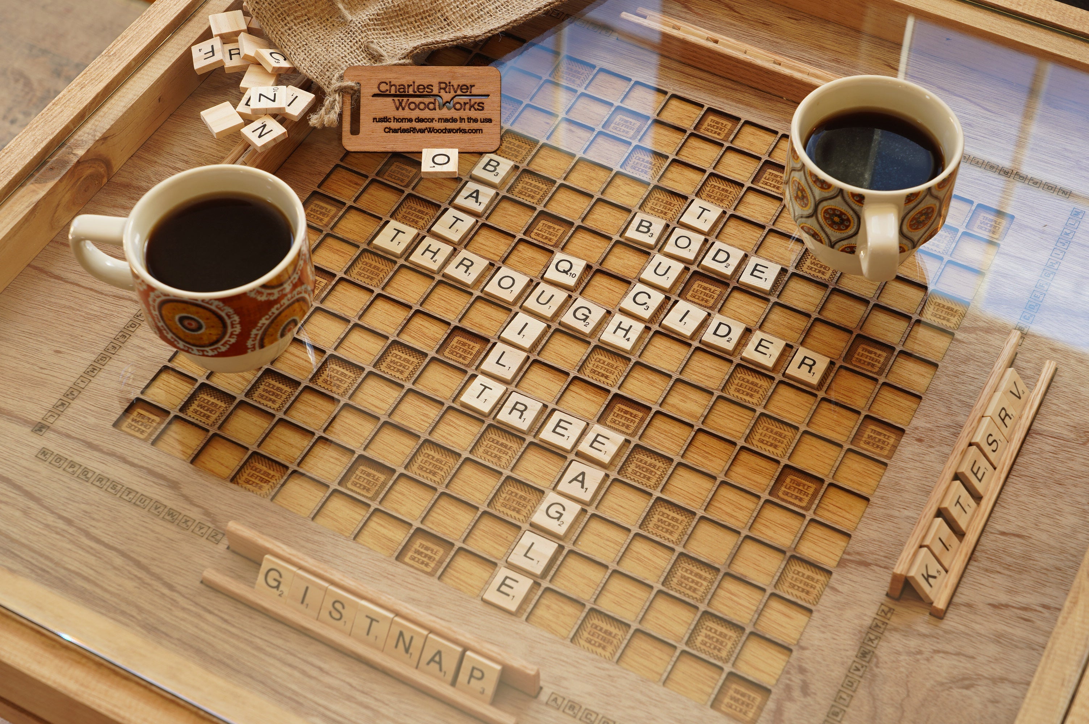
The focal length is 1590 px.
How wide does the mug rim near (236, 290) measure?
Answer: Roughly 0.086 metres
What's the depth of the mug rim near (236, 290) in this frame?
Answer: Roughly 0.735 metres
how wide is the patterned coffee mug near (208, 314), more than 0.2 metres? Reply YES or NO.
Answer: NO
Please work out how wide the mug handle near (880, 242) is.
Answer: Roughly 0.018 metres
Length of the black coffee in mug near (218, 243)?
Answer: Roughly 0.072 metres
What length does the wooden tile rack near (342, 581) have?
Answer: Roughly 0.160 metres
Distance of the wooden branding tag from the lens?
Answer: Roughly 0.900 metres
